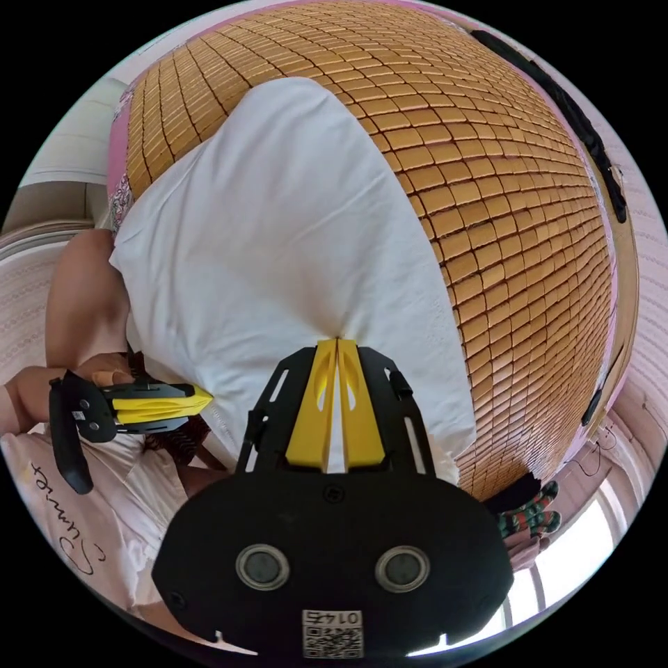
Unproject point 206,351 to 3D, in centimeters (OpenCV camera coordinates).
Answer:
(-12.1, 1.1, 16.8)

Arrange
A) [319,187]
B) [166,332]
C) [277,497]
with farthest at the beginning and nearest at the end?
[166,332]
[319,187]
[277,497]

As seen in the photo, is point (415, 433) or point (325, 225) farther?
point (325, 225)

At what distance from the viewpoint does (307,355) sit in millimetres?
106

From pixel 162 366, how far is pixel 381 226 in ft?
0.867

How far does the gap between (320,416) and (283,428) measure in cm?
1.5

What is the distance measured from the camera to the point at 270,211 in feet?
0.401

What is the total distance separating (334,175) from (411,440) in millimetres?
162

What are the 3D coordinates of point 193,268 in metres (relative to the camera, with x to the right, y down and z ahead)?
(-0.120, -0.063, 0.140)

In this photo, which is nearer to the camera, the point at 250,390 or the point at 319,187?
the point at 319,187

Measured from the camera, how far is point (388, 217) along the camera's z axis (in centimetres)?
12.0

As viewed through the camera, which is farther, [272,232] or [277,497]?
[272,232]

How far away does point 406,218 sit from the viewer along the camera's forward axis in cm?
11.9

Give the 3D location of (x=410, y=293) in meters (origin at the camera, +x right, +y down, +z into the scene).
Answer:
(0.060, -0.035, 0.140)

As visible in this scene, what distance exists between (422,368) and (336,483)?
0.465 ft

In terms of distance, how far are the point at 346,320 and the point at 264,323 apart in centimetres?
6.6

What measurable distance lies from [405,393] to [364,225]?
0.369 ft

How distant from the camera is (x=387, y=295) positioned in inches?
5.58

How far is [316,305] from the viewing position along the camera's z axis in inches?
5.84

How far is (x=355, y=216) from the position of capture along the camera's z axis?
121 millimetres

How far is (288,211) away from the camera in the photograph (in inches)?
4.81

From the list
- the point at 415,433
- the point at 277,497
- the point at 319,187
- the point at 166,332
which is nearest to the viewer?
the point at 277,497

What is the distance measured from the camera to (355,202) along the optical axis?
0.385 ft
